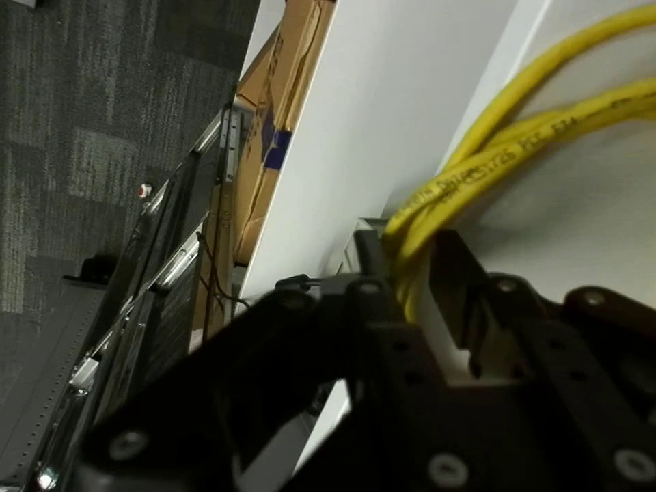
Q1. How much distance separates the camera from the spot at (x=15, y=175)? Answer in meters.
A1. Close to 1.484 m.

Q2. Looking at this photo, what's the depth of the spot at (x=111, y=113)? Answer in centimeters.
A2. About 143.7 cm from the camera.

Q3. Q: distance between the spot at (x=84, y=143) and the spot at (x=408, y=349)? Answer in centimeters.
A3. Looks like 158.3 cm.

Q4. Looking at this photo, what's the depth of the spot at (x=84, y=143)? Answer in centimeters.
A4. It's about 146.6 cm away.

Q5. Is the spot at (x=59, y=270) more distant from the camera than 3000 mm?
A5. No

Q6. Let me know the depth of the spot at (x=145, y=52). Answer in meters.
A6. I'd say 1.371 m.

